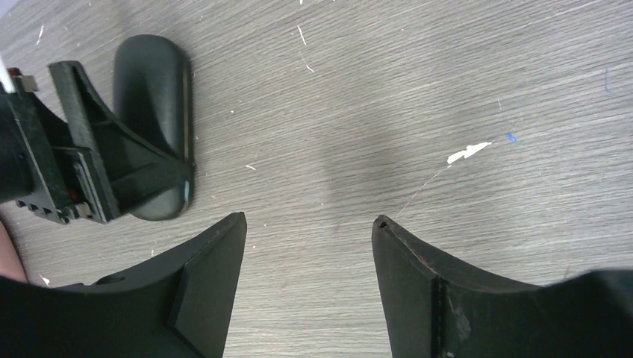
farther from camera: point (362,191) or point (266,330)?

Point (266,330)

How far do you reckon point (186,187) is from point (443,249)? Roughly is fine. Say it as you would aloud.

Twenty-two centimetres

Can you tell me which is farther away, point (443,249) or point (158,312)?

Point (443,249)

